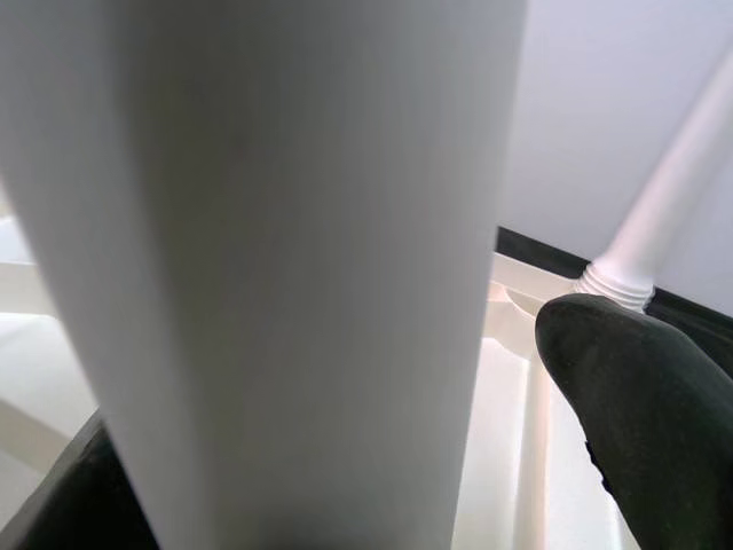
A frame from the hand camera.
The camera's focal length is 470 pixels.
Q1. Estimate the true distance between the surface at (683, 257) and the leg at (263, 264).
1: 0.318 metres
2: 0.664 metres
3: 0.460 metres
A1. 3

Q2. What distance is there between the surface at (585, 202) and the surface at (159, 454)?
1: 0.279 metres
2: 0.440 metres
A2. 2

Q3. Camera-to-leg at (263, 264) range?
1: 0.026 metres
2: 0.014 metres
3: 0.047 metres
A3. 3

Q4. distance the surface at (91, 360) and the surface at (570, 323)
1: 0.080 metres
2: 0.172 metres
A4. 1

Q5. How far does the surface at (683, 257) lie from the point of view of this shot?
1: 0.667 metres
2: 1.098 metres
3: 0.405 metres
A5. 3

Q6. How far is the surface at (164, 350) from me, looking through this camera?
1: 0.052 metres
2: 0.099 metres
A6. 1

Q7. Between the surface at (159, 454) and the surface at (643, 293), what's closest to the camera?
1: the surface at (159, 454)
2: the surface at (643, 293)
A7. 1

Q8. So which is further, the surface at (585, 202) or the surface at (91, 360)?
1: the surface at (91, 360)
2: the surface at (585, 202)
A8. 2

